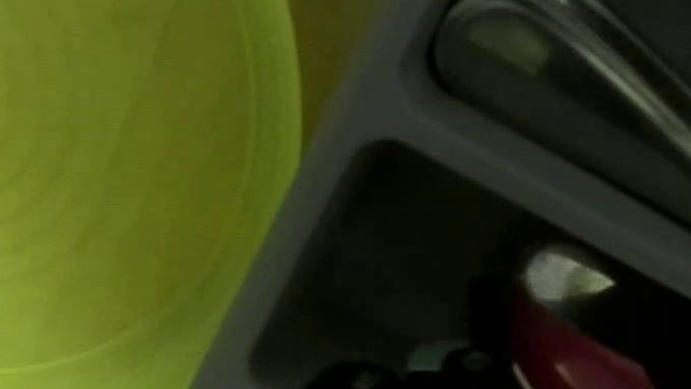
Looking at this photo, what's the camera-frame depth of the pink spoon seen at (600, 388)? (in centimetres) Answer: 15.5 centimetres
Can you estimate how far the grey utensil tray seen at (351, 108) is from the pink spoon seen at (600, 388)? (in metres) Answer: 0.082 metres
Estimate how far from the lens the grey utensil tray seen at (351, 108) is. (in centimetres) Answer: 13.1 centimetres
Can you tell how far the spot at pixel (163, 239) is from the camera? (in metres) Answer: 0.191 metres
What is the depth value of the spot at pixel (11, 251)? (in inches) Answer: 7.8 inches
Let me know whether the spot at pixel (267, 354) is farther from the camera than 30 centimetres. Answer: no
